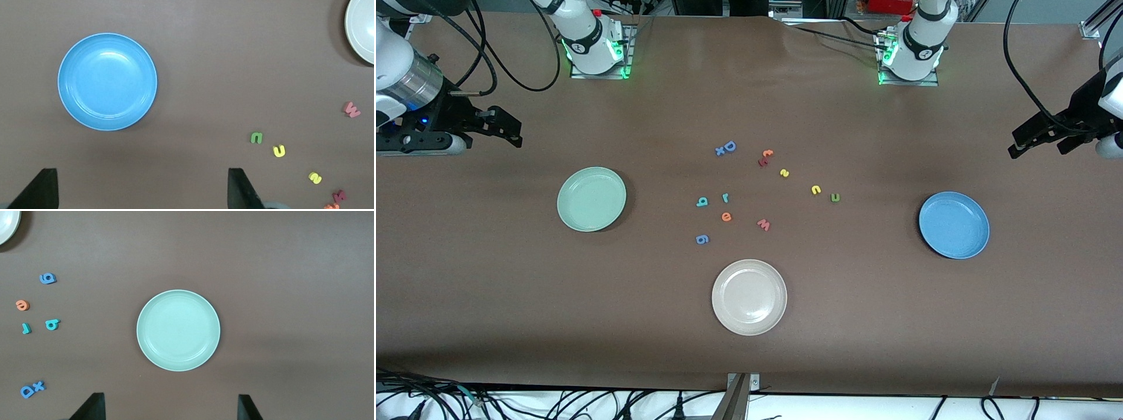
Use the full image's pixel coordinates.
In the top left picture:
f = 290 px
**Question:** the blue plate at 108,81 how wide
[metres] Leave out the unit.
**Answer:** 0.200

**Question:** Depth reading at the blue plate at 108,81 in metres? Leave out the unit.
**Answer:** 0.596

